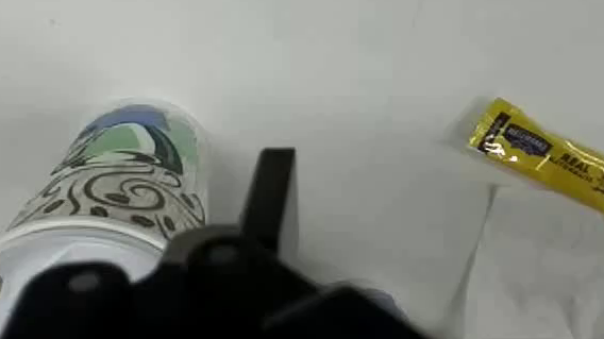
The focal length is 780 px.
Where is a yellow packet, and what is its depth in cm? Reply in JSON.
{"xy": [566, 163], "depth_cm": 38.7}
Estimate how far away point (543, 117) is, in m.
0.380
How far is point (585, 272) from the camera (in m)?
0.425
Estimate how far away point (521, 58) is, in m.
0.365
